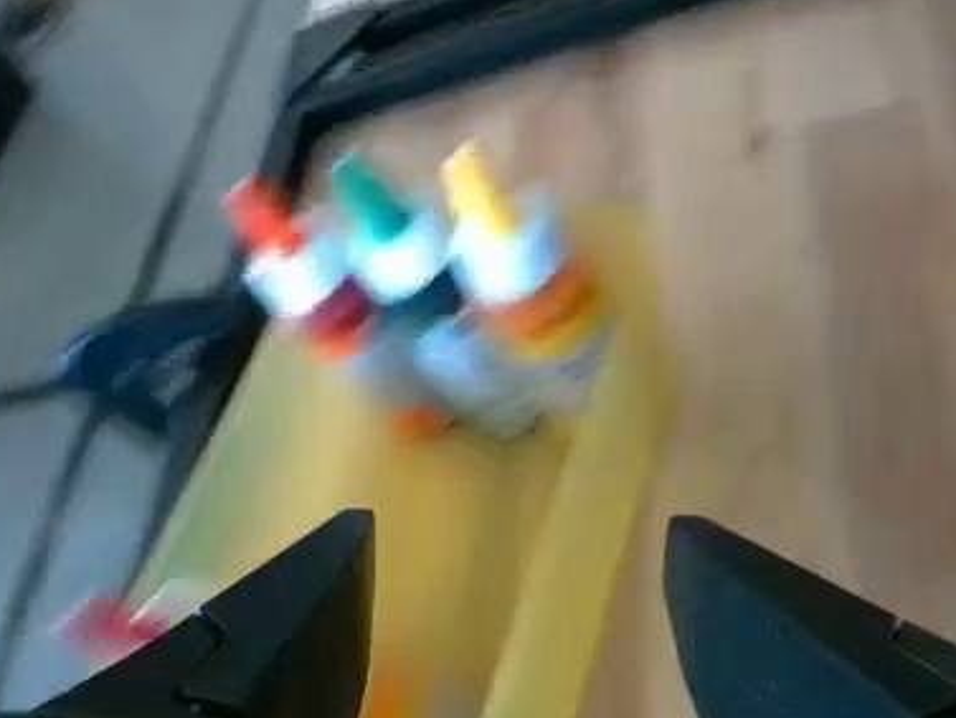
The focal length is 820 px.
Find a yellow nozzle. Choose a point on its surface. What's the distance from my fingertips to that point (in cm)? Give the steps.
Where the fingertips would meet: pixel (535, 558), depth ~ 11.0 cm
Yellow nozzle: pixel (480, 204), depth ~ 20.4 cm
Forward = object depth - fingertip depth = 20.4 - 11.0 = 9.4 cm
Right of the fingertips ~ -0.5 cm
Down from the fingertips ~ -7.1 cm
Total distance = sqrt(forward**2 + right**2 + down**2) = sqrt(9.4**2 + (-0.5)**2 + (-7.1)**2) = 11.8 cm
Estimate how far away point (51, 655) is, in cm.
158.6
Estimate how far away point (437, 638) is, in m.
0.27
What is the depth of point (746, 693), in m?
0.08
